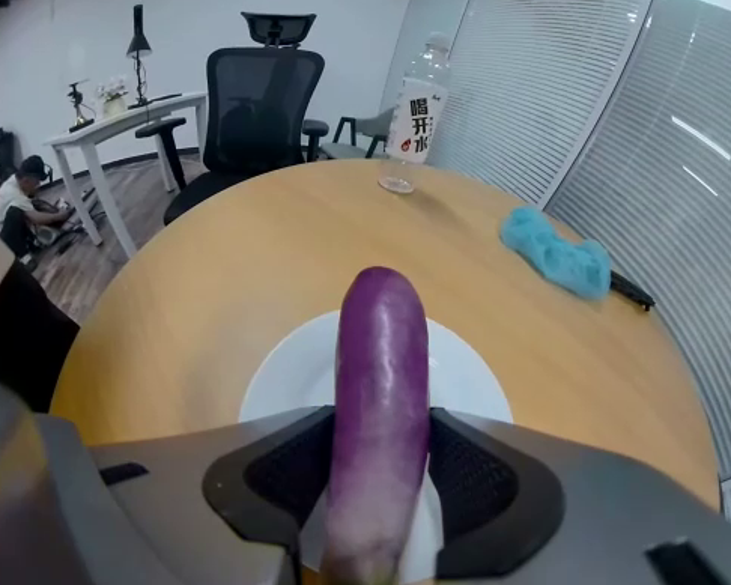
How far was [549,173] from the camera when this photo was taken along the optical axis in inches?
24.76

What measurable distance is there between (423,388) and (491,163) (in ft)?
3.901

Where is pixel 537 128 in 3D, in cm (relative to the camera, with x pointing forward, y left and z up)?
(62.9, -65.8, 65.5)

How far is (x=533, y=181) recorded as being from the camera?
27.76 inches

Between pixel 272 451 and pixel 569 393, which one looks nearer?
pixel 272 451

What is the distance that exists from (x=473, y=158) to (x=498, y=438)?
51.81 inches

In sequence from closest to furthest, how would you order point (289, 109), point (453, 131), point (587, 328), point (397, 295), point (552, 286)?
point (397, 295) < point (587, 328) < point (552, 286) < point (289, 109) < point (453, 131)

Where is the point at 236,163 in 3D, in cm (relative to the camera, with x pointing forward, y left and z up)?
(89.6, 59.5, 58.6)

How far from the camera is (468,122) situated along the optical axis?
0.987m

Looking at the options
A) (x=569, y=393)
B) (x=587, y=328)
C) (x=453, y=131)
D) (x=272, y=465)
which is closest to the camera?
(x=272, y=465)

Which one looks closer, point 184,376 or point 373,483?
point 373,483

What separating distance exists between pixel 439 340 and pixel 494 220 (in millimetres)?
315

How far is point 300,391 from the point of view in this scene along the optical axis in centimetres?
11.7

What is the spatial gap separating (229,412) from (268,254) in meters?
0.133

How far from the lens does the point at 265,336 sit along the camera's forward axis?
0.144 meters

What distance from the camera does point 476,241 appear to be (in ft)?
0.938

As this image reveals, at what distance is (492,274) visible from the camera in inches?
9.48

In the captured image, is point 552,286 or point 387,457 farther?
point 552,286

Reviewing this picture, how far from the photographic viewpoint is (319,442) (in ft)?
0.257

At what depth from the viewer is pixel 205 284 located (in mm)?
162

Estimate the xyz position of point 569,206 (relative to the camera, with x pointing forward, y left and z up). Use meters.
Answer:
(0.580, -0.696, 0.305)

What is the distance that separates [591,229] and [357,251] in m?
0.805

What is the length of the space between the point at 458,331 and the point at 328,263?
0.126m
